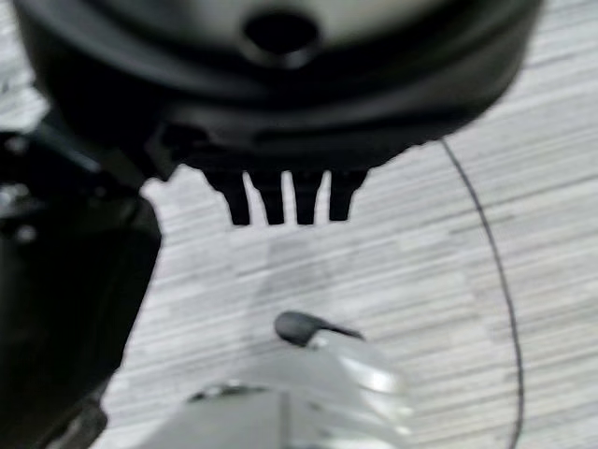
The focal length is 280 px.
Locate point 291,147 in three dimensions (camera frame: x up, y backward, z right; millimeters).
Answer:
(22, -70, -2)

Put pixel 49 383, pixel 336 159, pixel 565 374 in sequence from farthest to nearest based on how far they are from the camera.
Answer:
pixel 565 374 → pixel 336 159 → pixel 49 383

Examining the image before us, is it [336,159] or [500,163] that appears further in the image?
[500,163]

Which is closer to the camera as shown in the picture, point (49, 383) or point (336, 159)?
point (49, 383)

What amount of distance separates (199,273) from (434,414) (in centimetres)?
58.2

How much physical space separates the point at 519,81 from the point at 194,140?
31.67 inches

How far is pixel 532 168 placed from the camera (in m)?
0.584

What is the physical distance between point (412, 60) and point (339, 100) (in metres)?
0.017

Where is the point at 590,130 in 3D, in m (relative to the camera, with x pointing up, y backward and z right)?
(0.213, -0.573, 0.602)

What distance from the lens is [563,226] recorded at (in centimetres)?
56.2

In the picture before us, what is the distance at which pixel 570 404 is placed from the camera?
0.528 meters

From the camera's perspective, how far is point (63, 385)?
0.061m

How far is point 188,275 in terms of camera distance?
67.1cm

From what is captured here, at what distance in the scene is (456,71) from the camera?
2.45 inches

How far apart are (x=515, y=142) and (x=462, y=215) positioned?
7.60 inches

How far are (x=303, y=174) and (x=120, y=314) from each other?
0.063 meters

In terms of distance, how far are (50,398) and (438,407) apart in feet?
2.224

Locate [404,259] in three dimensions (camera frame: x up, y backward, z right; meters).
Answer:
(-0.054, -0.597, 0.224)

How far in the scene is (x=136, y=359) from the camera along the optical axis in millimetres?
664

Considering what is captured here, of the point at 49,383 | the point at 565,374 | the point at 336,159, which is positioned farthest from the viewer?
the point at 565,374

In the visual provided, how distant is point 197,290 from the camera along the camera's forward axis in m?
0.664

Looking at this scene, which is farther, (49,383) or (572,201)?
(572,201)

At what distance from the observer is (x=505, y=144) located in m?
0.599
